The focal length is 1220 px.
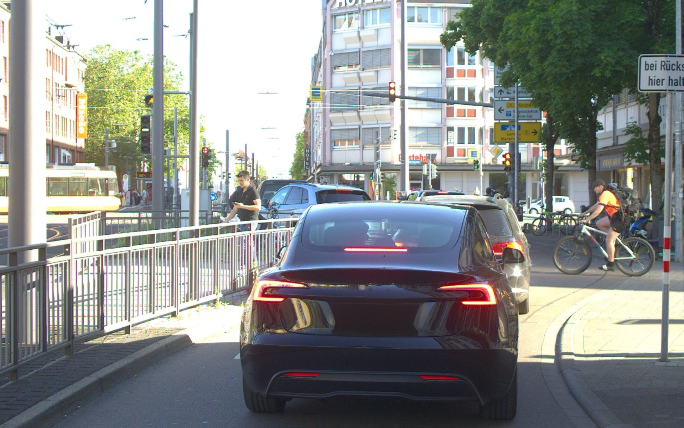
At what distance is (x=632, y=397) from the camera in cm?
896

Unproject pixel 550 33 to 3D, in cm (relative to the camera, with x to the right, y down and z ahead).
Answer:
(507, -420, 2935)

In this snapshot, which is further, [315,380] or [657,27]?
[657,27]

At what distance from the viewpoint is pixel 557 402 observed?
29.4 ft

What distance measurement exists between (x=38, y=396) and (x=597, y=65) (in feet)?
77.4

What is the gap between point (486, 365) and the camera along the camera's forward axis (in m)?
7.41

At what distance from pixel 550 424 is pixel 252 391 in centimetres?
200

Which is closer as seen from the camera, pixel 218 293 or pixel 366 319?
pixel 366 319

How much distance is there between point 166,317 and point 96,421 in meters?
4.58

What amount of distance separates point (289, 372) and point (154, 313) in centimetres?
469

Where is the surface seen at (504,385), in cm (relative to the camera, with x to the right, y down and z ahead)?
(102, 107, 751)

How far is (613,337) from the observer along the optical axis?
41.5 feet

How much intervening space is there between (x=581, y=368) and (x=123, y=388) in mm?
3959

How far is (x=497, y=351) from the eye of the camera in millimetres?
7414

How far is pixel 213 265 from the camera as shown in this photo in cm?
1381

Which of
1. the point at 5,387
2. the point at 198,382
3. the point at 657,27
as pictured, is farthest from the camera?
the point at 657,27

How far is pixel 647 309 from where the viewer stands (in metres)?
15.7

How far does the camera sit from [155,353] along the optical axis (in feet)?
34.4

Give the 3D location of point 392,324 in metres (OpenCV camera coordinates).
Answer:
(0.32, 0.69, 7.40)

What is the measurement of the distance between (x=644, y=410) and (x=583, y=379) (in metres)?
1.45

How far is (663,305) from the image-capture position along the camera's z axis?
16.2 m

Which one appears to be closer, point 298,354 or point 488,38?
point 298,354

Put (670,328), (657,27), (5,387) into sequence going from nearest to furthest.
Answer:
(5,387), (670,328), (657,27)
